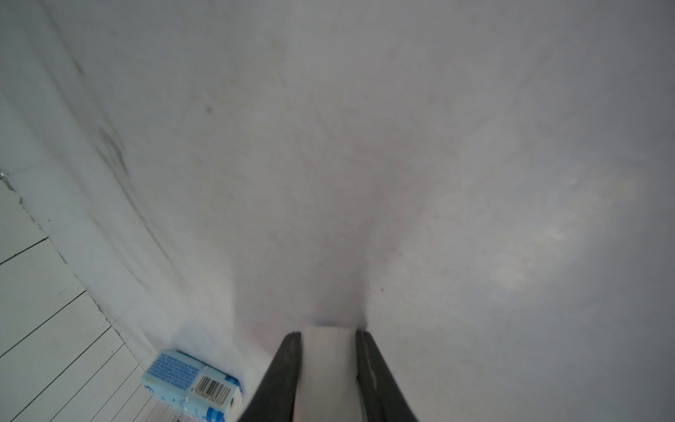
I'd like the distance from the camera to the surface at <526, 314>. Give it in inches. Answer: 2.6 in
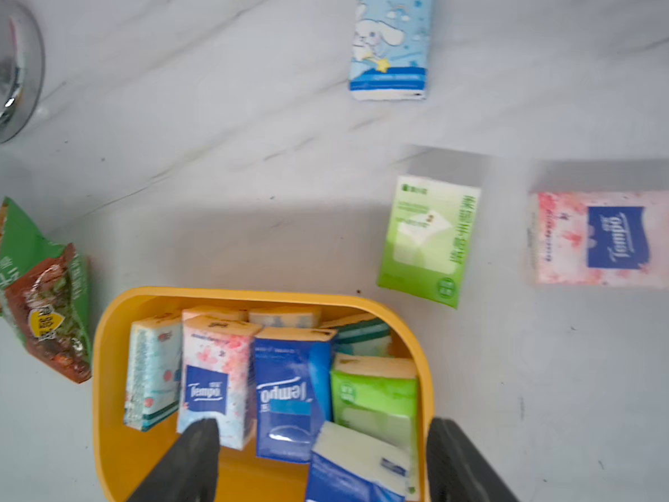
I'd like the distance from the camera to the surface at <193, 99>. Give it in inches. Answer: 13.0 in
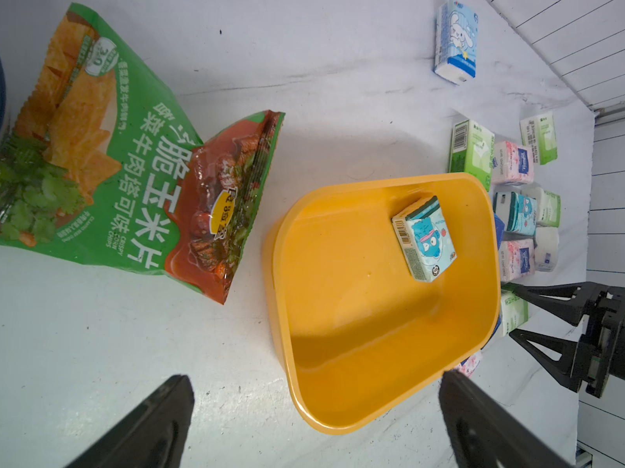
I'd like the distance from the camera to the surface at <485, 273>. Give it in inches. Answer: 11.0 in
